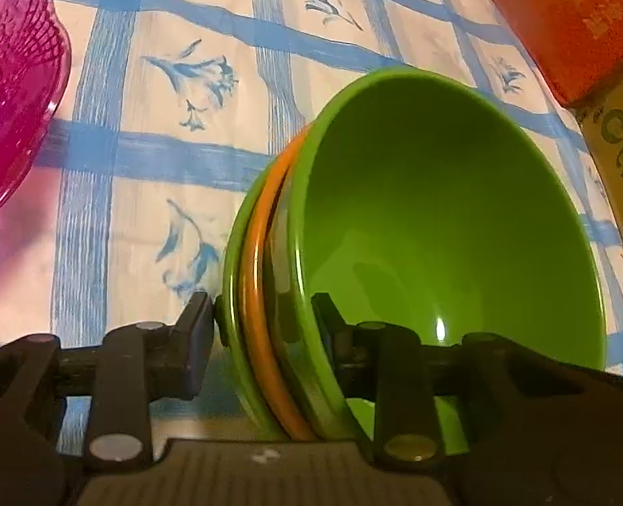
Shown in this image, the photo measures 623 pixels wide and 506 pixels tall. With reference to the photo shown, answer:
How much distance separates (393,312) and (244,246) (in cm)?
9.4

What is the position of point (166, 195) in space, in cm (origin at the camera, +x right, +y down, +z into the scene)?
(-7.3, -2.9, 24.6)

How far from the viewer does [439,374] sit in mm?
105

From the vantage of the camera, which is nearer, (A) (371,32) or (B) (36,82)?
(B) (36,82)

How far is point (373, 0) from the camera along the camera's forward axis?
41.3cm

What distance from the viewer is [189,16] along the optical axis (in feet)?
0.98

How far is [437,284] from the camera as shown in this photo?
8.49 inches

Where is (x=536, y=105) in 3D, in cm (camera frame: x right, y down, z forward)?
(24.4, -14.9, 48.3)

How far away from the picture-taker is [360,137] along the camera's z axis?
18.2 centimetres

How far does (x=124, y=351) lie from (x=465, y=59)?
1.477ft

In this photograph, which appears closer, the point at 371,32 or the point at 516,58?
the point at 371,32

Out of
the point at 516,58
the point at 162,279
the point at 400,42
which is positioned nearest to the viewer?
the point at 162,279

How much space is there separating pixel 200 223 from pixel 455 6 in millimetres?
413

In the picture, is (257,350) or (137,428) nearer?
(137,428)

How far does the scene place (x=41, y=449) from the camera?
2.29 inches

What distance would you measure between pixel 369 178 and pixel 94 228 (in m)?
0.13

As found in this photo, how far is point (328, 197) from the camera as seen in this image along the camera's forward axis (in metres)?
0.19

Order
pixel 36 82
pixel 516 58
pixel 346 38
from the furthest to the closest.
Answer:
pixel 516 58 > pixel 346 38 > pixel 36 82

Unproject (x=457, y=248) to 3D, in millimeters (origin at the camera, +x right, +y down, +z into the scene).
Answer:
(64, -1, 214)

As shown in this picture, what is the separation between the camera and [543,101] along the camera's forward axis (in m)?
0.49

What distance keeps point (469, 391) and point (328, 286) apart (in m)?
0.10

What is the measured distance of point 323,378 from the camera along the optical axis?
0.11m
